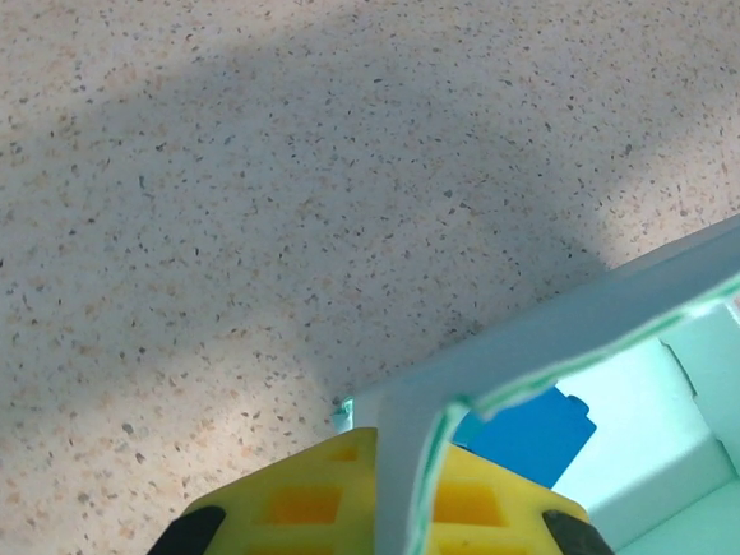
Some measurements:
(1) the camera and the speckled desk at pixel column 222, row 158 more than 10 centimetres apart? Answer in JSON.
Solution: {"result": true}
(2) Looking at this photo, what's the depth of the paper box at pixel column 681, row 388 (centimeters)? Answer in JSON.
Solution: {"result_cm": 22.9}
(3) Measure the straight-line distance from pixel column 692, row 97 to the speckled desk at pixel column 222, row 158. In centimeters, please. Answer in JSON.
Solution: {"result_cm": 26.6}
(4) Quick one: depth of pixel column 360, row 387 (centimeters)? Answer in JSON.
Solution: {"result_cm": 20.8}
